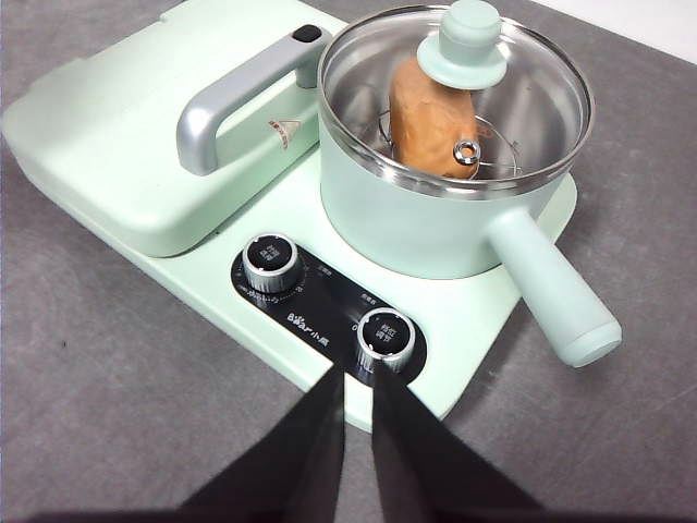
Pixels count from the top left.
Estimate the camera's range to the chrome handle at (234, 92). 30.2 cm
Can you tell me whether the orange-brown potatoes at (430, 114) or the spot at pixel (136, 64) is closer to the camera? the orange-brown potatoes at (430, 114)
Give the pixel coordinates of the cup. I can't find the cup in this picture.
